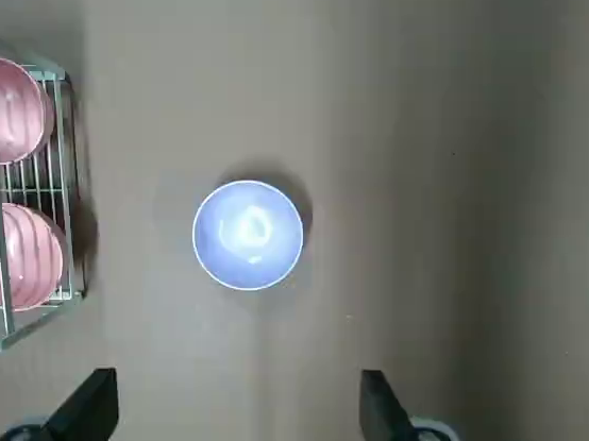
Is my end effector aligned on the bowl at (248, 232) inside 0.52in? nope
